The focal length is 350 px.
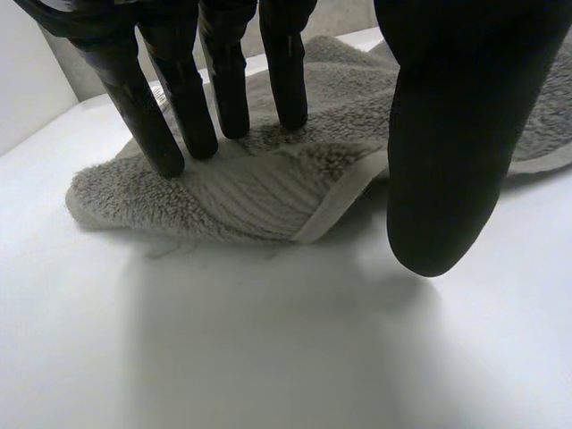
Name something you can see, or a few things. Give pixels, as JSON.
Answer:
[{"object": "towel", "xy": [258, 188]}]

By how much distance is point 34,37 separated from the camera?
0.55m

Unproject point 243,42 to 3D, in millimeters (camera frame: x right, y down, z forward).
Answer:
(-77, -311, 620)

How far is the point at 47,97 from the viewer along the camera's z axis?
54.3 centimetres

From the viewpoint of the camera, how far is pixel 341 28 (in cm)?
62.5

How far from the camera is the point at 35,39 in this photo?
55.2cm

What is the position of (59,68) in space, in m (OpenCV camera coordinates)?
(-0.391, -0.257, 0.598)

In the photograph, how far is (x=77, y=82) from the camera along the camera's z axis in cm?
62.5

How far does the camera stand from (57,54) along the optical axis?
59.6 centimetres

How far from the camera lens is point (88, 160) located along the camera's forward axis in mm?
319

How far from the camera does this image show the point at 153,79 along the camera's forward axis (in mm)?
633
